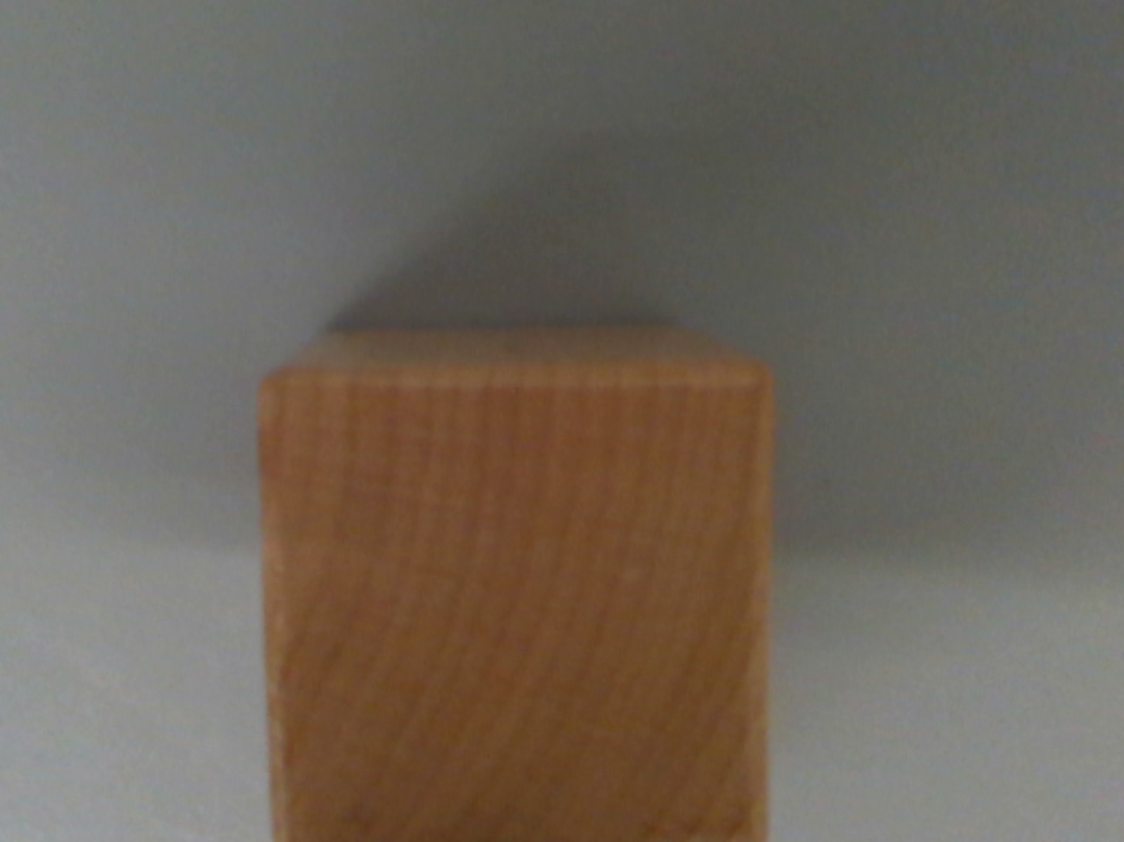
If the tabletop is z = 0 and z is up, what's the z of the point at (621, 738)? 4.5 cm
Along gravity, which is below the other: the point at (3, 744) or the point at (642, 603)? the point at (3, 744)
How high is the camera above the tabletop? 15.4 cm
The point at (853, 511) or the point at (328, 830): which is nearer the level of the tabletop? the point at (853, 511)
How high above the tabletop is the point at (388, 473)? 4.5 cm
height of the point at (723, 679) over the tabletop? 4.5 cm
